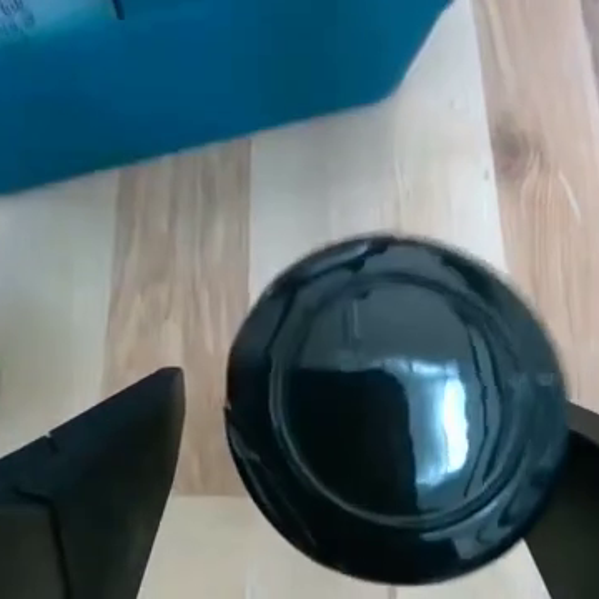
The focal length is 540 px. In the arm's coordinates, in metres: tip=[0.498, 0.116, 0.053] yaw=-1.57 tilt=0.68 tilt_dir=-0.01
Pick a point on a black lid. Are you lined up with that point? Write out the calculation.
Black lid: pixel (396, 431)
Spot straight below the gripper: (337, 394)
Gap right in the image ~ 0.003 m
Gap up in the image ~ -0.011 m
Image right, in the arm's axes = (cos(yaw), sin(yaw)) = (cos(-1.57), sin(-1.57)) = (0.001, -1.000)
Image up, in the arm's axes = (-sin(yaw), cos(yaw)) = (1.000, 0.001)
Move = gap right * image right + gap up * image up = 0.003 * (0.001, -1.000) + (-0.011) * (1.000, 0.001) = (-0.011, -0.003) m
New position = tip + move = (0.498, 0.116) + (-0.011, -0.003) = (0.487, 0.113) m
Distance to move = sqrt((-0.011)**2 + (-0.003)**2) = 0.011 m
Lined up (within 0.02 m)? 0.011 < 0.02, so yes
